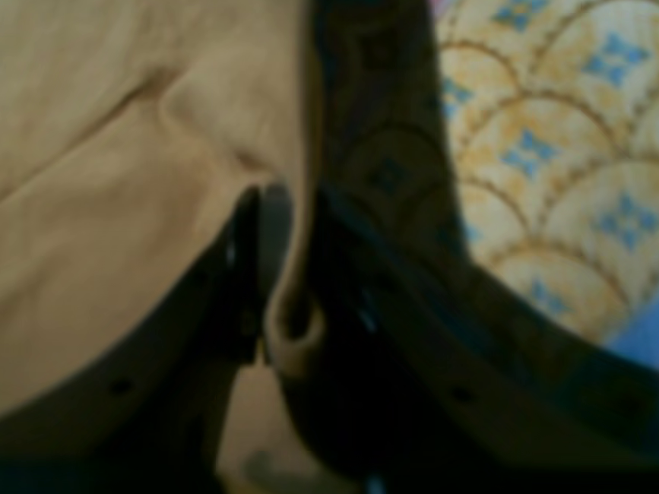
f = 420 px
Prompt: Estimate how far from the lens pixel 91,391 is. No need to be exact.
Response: 2 inches

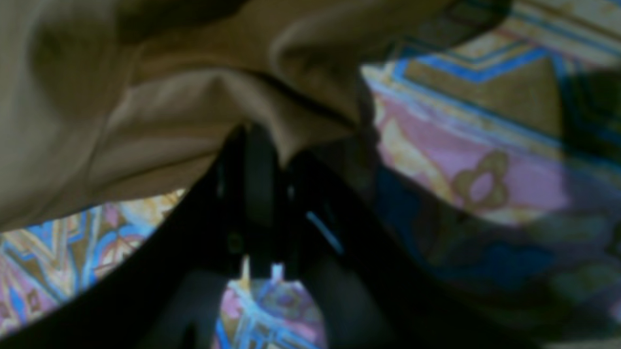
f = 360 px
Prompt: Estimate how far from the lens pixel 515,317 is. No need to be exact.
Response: 4 inches

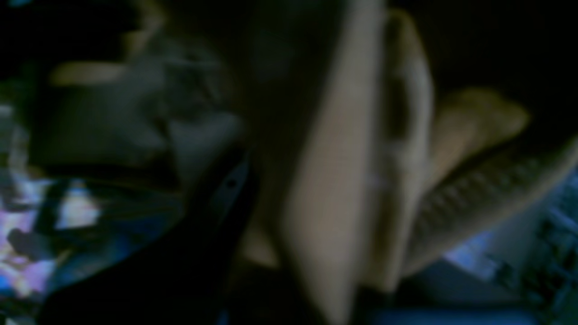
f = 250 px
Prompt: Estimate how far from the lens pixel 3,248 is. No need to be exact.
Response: 4 inches

